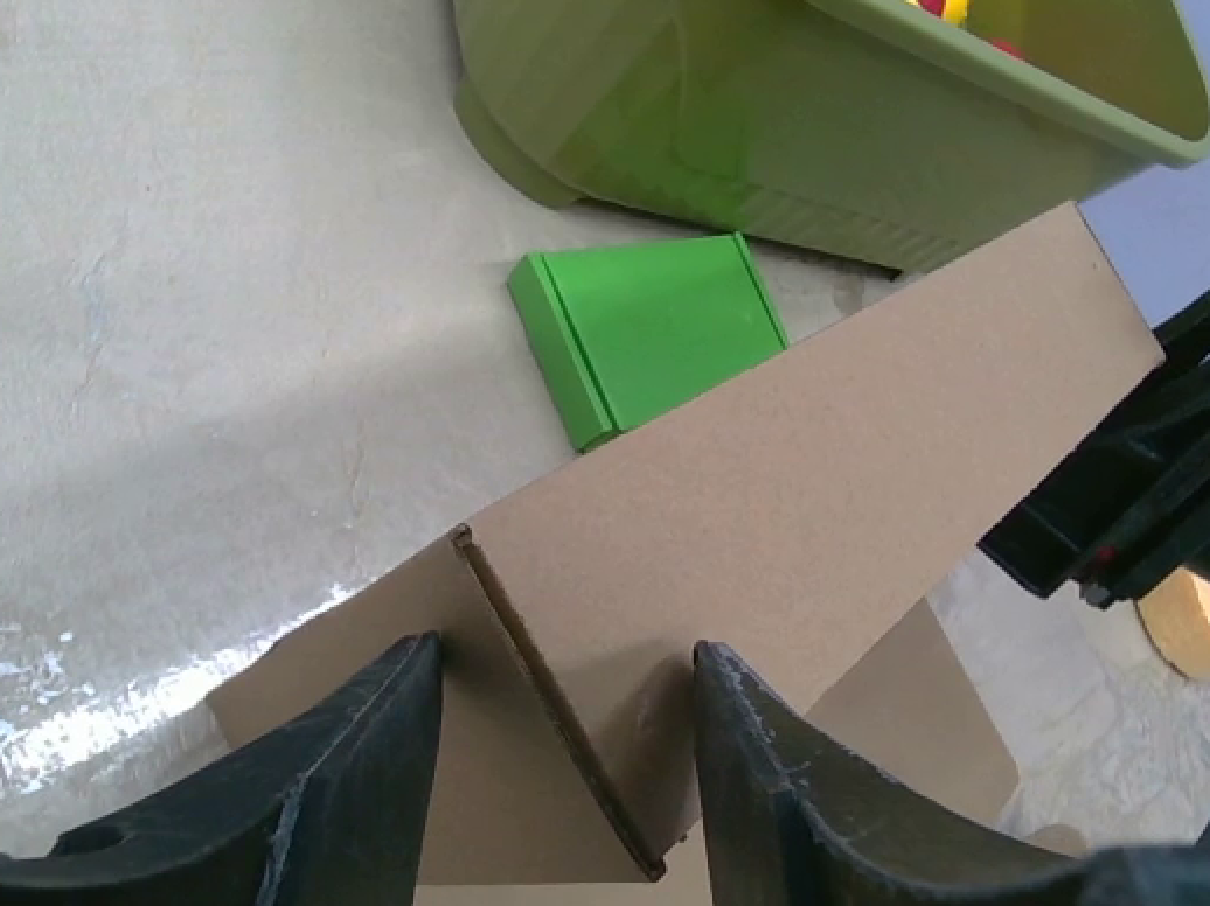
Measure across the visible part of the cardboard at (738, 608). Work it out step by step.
Actual size ≈ 5.7 cm
Edge pixels: (627, 435), (802, 708)
Size in pixels = √((802 − 627)² + (708 − 435)²) = 324 px
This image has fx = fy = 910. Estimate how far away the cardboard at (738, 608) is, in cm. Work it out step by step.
Distance from the camera = focal length × actual size / size in pixels = 910 × 5.7 / 324 = 16.0 cm
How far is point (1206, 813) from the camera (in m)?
0.575
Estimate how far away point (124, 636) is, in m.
0.266
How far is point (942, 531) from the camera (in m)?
0.200
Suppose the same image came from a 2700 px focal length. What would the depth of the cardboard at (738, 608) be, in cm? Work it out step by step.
Distance from the camera = focal length × actual size / size in pixels = 2700 × 5.7 / 324 = 47.5 cm
